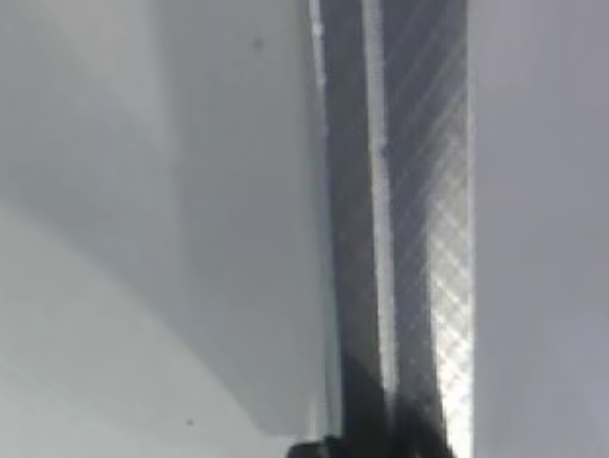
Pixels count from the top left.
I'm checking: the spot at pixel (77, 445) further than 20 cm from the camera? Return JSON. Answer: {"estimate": false}
